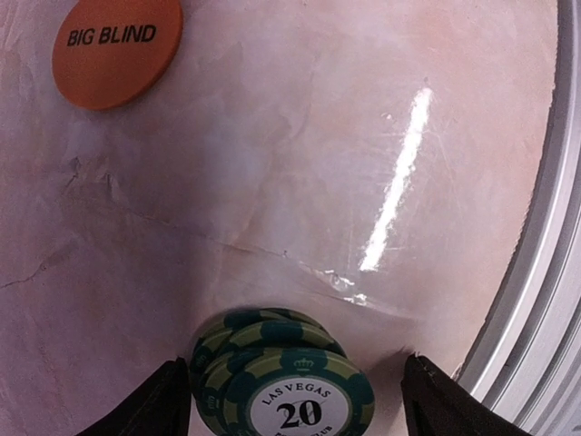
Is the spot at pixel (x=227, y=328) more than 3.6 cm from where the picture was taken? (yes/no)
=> yes
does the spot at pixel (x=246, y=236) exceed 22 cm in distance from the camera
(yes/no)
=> no
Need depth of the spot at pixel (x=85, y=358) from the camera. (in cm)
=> I'd say 9.6 cm.
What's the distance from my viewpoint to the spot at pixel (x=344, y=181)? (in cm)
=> That's 8.9 cm.
